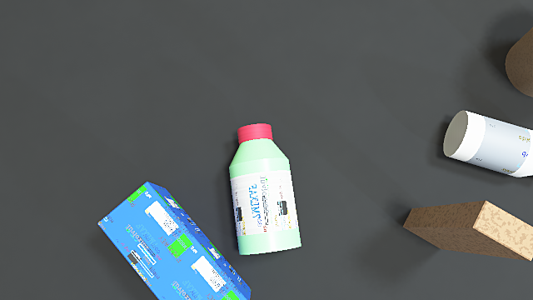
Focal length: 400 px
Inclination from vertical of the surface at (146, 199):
90 deg
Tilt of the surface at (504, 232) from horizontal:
0 deg
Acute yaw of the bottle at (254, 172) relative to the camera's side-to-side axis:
82 deg
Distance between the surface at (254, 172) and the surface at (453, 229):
150 mm
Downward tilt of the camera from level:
79 deg
